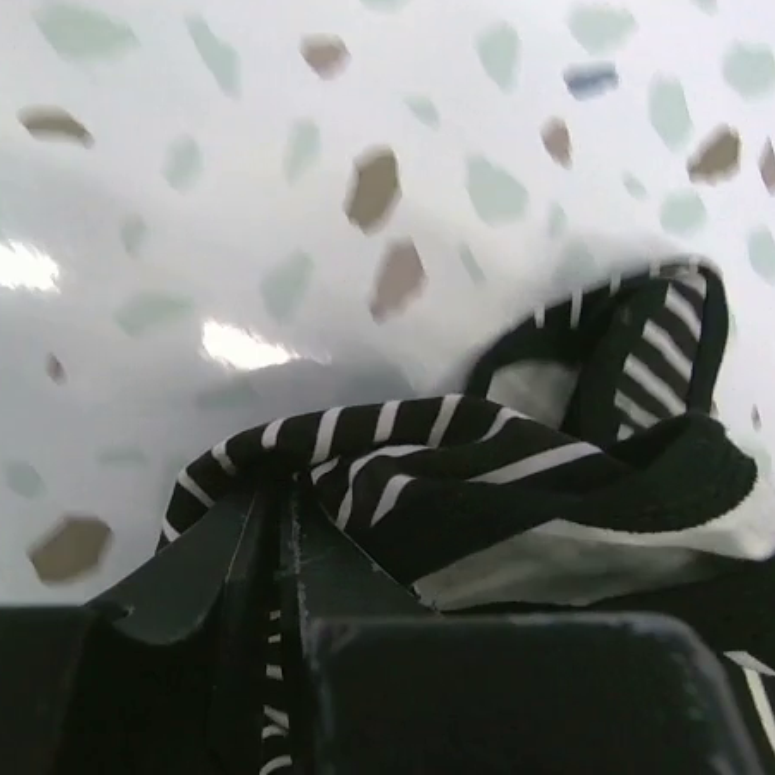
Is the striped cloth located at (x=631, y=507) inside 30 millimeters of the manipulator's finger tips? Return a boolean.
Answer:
false
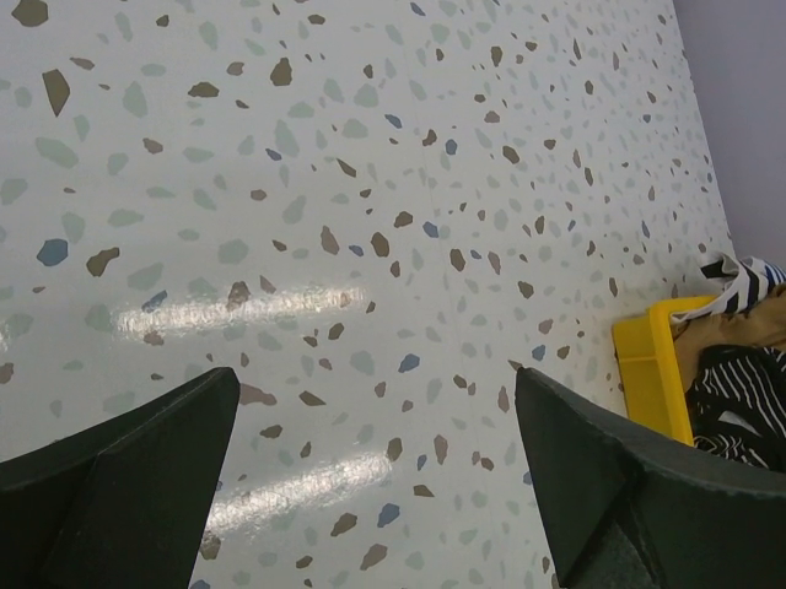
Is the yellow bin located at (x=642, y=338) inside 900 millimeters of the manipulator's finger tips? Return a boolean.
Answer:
true
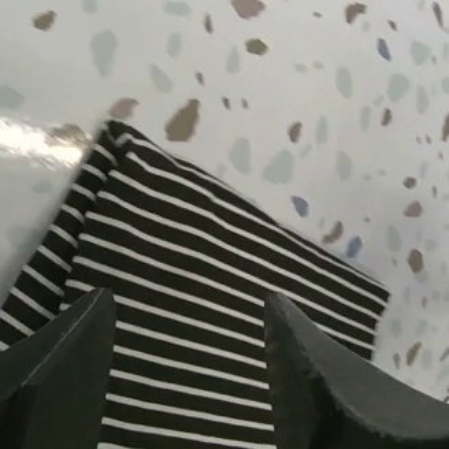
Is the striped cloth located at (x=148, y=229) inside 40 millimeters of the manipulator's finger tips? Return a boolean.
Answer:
false
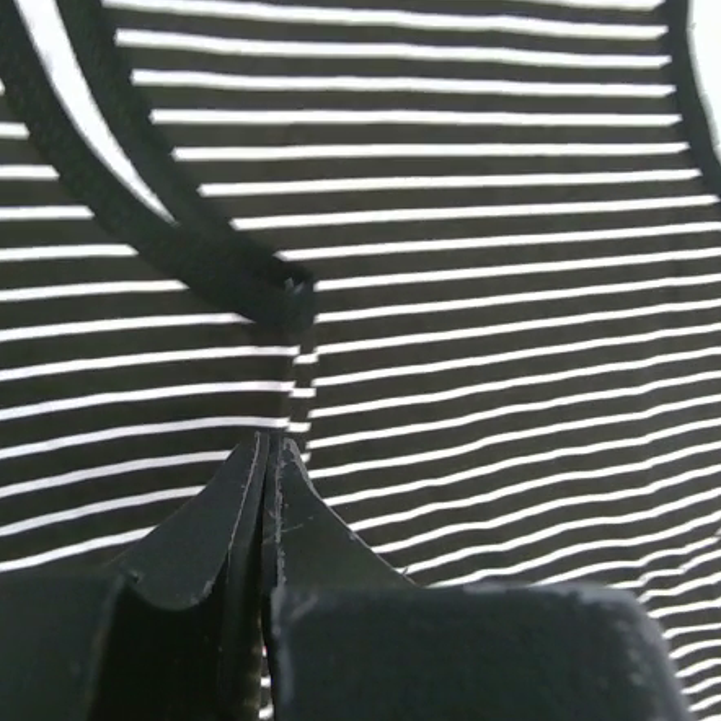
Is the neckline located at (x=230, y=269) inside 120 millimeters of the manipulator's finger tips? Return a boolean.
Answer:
true
